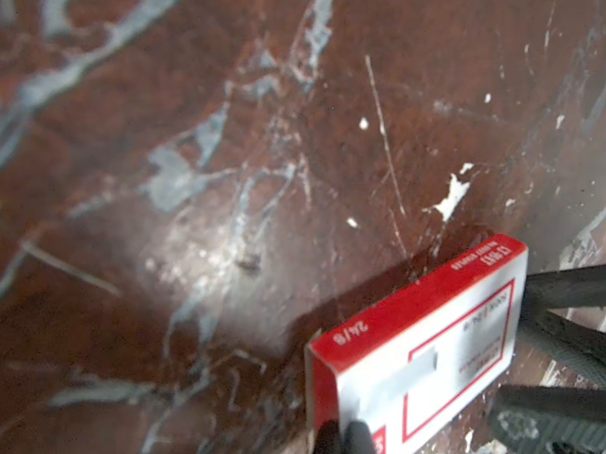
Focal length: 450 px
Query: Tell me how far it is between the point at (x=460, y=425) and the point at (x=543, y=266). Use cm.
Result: 6.0 cm
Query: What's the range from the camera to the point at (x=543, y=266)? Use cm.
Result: 15.7 cm
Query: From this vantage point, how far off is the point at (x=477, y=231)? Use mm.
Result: 121 mm
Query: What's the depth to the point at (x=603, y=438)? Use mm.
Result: 97 mm
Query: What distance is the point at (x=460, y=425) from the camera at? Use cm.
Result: 15.7 cm
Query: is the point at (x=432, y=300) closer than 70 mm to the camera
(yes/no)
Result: no
